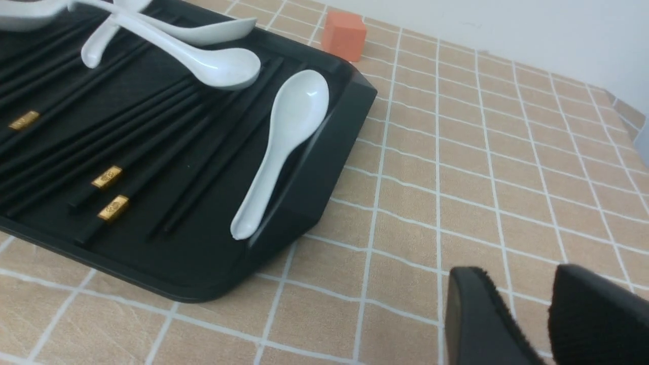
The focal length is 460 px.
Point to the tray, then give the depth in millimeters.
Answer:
(314,172), 297 millimeters

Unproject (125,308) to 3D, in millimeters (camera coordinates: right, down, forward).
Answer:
(-102, 58, 226)

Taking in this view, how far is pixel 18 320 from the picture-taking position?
0.210 meters

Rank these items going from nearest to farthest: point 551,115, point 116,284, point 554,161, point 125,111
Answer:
point 116,284
point 125,111
point 554,161
point 551,115

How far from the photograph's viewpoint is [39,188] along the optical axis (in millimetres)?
265

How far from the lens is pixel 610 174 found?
1.421ft

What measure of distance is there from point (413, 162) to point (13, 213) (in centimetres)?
27.1

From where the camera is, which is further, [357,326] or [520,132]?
[520,132]

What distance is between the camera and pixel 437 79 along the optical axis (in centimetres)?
49.8

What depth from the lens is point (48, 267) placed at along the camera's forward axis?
0.764 feet

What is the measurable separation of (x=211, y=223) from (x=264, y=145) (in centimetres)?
8.7

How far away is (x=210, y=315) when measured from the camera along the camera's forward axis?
0.234 metres

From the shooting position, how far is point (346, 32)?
0.460 meters

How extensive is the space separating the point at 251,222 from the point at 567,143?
34.2cm

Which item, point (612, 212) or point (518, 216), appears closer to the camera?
point (518, 216)

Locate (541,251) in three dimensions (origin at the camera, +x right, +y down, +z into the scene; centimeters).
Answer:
(14.8, 4.4, 33.1)

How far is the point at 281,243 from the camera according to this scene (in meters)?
0.262

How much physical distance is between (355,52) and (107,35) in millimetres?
231
